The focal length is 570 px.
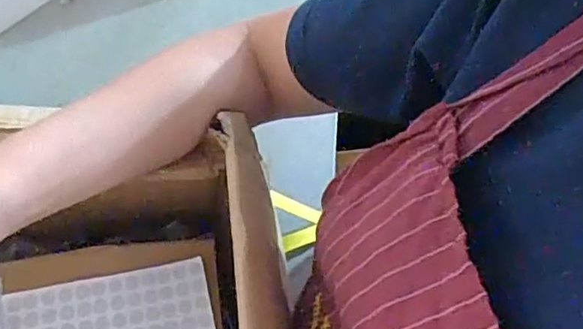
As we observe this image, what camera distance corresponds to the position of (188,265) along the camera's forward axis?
0.427m

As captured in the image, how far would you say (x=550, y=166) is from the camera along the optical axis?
0.732 ft

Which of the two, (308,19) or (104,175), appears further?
(308,19)

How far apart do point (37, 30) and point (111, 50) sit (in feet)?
0.304

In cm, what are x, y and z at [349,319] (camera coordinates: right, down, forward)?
(2.5, 7.0, 27.9)

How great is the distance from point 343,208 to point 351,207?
0.011 meters

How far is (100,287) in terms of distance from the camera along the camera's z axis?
409 millimetres

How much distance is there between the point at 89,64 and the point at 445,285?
0.573m

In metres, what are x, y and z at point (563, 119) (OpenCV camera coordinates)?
(0.099, -0.018, 0.224)

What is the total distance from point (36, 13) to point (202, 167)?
0.411m

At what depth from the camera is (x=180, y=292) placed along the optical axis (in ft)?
1.375

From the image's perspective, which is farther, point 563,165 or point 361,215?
point 361,215

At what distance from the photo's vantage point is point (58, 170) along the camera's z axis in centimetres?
30.8

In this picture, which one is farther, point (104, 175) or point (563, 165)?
point (104, 175)

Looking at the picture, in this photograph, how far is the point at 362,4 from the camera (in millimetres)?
337

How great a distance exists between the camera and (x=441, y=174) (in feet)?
0.793

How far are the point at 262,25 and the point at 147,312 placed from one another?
21.8 cm

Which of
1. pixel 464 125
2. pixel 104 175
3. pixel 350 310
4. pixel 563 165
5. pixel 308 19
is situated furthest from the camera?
pixel 308 19

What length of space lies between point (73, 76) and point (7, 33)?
0.092 metres

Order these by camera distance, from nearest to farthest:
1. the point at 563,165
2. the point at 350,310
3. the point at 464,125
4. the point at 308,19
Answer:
the point at 563,165, the point at 464,125, the point at 350,310, the point at 308,19

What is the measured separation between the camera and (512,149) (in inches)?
9.17

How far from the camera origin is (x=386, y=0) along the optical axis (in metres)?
0.326

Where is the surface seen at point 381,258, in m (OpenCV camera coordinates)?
(0.038, 0.040, 0.261)
